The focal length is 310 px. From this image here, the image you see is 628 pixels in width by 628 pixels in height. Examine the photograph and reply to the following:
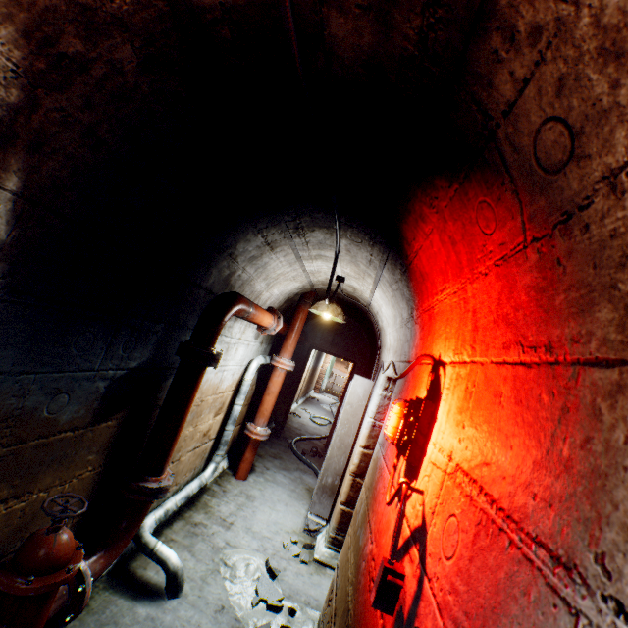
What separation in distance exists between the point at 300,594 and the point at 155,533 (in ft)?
4.77

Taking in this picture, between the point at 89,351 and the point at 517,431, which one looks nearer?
the point at 517,431

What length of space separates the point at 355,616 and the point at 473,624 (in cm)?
115

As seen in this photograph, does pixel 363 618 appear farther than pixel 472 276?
Yes

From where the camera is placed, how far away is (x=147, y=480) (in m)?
2.36

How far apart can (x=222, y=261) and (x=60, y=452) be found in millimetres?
1551

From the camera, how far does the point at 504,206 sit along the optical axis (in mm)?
906

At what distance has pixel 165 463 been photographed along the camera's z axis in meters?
2.44

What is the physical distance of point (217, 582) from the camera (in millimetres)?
2652

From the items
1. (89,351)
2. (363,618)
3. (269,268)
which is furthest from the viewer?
(269,268)

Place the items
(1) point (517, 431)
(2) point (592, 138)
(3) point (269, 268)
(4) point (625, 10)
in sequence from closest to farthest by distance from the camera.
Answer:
1. (4) point (625, 10)
2. (2) point (592, 138)
3. (1) point (517, 431)
4. (3) point (269, 268)

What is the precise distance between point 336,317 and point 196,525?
262 centimetres

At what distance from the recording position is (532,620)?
20.7 inches

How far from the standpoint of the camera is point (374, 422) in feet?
11.8

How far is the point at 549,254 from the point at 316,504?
13.4 feet

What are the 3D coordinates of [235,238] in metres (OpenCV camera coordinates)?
(-0.60, -0.57, 2.40)

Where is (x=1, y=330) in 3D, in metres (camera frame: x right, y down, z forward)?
(-1.19, 0.06, 1.20)

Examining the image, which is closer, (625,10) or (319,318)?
(625,10)

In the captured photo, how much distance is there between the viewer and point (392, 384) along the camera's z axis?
12.0ft

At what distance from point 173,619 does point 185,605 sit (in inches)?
5.6

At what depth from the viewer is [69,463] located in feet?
5.77

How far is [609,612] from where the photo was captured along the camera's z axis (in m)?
0.42

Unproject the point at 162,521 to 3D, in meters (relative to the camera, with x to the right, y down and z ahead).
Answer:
(-1.48, 2.02, 3.06)
